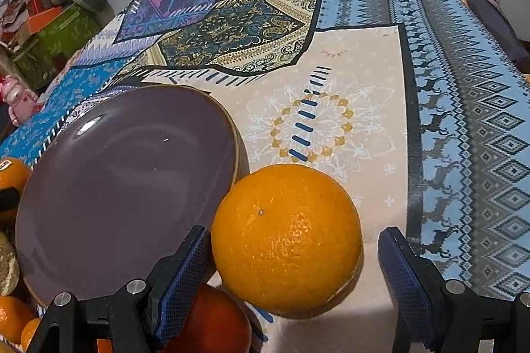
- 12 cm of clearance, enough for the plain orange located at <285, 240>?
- yes
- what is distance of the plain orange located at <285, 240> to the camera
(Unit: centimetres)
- 8.8 cm
